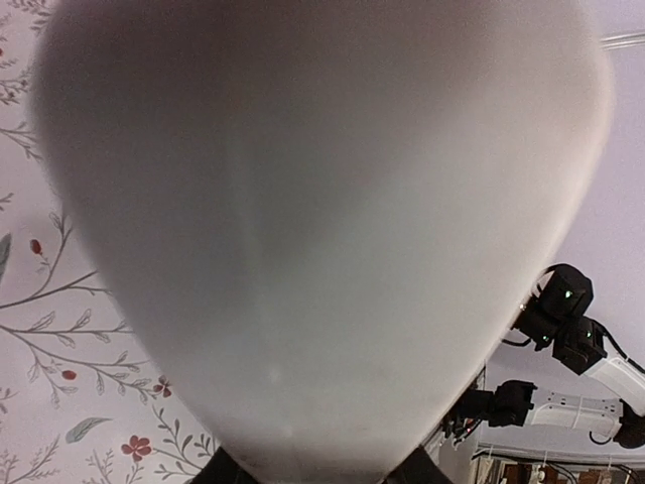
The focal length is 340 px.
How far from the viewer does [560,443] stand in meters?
0.63

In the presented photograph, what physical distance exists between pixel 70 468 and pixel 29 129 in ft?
0.63

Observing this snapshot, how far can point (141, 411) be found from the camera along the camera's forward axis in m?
0.17

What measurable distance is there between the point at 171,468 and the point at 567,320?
0.51m

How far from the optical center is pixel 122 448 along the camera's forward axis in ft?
0.52

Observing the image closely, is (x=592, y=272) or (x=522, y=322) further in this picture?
(x=592, y=272)

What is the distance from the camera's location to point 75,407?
0.14 meters

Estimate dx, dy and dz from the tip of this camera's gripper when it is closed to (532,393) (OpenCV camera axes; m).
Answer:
(0.404, 0.244, 0.427)

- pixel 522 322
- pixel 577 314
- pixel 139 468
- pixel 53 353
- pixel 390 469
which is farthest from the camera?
pixel 522 322

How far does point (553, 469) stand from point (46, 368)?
3.411 feet

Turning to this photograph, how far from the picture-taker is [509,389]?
21.55 inches

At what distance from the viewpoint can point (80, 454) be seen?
0.451ft

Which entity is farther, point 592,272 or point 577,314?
point 592,272

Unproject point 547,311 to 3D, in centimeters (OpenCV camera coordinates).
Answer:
(32.6, 10.5, 40.9)

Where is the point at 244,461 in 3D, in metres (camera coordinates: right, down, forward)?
(-0.016, 0.047, 0.061)

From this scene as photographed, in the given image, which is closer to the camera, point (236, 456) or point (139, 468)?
point (236, 456)

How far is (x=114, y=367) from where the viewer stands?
0.545ft

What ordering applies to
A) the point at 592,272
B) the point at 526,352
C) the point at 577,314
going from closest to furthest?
the point at 577,314 → the point at 592,272 → the point at 526,352

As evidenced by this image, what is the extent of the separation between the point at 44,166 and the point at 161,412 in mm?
163

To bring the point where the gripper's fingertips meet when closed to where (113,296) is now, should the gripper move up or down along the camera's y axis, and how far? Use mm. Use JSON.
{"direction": "up", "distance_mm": 19}

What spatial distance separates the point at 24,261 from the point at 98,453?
0.12 meters

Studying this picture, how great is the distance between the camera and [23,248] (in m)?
0.13

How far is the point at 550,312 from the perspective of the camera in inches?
15.97

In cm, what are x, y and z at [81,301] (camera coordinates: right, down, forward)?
(-13.1, 3.6, 15.6)

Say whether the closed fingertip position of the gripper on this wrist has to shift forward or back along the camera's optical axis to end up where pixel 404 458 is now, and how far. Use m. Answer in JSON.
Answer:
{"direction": "back", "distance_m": 0.031}

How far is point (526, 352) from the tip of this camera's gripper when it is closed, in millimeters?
853

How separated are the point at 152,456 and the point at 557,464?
96.1 cm
